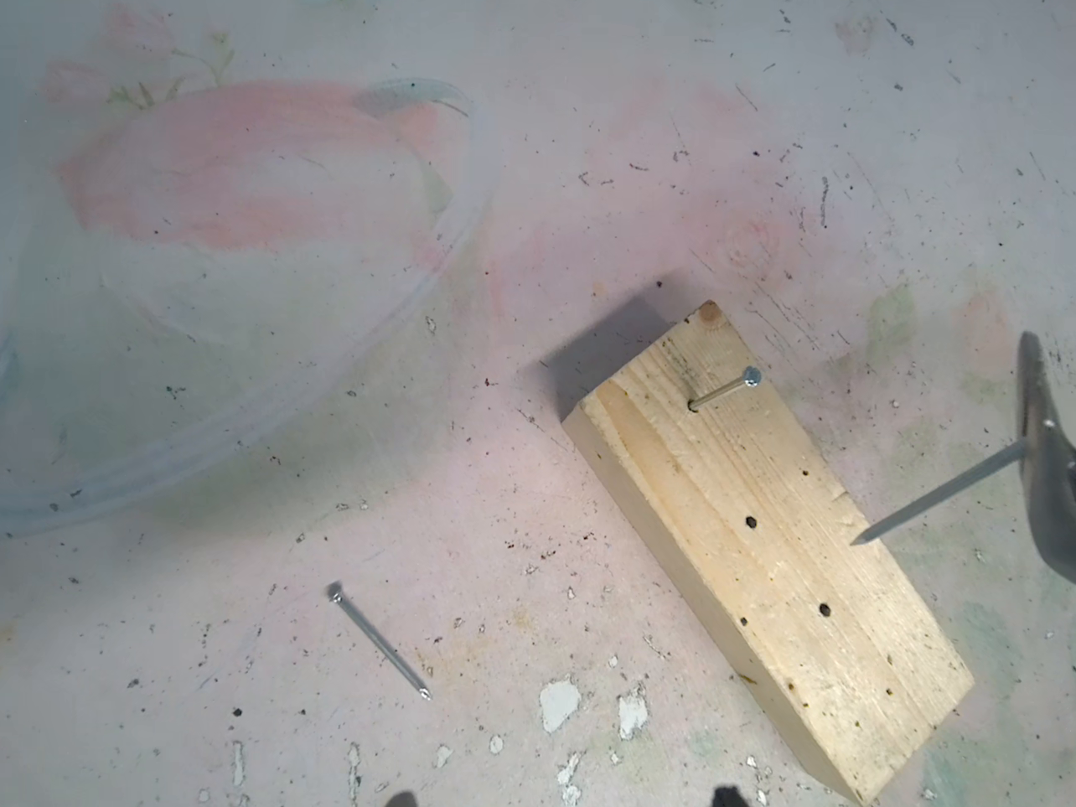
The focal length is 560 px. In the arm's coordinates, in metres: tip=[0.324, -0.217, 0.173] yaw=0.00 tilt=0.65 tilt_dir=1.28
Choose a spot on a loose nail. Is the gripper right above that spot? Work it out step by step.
Loose nail: at (378, 641)
Going straight down, the gripper lands at: (489, 657)
Gap right in the image ≈ -0.047 m
Gap up in the image ≈ 0.008 m
Image right, in the arm's axes = (cos(yaw), sin(yaw)) = (cos(0.00), sin(0.00)) = (1.000, 0.000)
Image up, in the arm's axes = (-sin(yaw), cos(yaw)) = (0.000, 1.000)
Move = gap right × image right + gap up × image up = -0.047 × (1.000, 0.000) + 0.008 × (0.000, 1.000) = (-0.047, 0.008) m
Goal = tip + move = (0.324, -0.217) + (-0.047, 0.008) = (0.277, -0.209) m
Length of the move = √((-0.047)² + 0.008²) = 0.048 m
Lined up (within 0.02 m)? 0.048 ≥ 0.02, so no
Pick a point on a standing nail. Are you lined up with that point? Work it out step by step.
Standing nail: at (725, 387)
Going straight down, the gripper lands at: (489, 657)
Gap right in the image ≈ 0.095 m
Gap up in the image ≈ 0.107 m
Image right, in the arm's axes = (cos(yaw), sin(yaw)) = (cos(0.00), sin(0.00)) = (1.000, 0.000)
Image up, in the arm's axes = (-sin(yaw), cos(yaw)) = (0.000, 1.000)
Move = gap right × image right + gap up × image up = 0.095 × (1.000, 0.000) + 0.107 × (0.000, 1.000) = (0.095, 0.107) m
Goal = tip + move = (0.324, -0.217) + (0.095, 0.107) = (0.419, -0.110) m
Length of the move = √(0.095² + 0.107²) = 0.143 m
Lined up (within 0.02 m)? 0.143 ≥ 0.02, so no
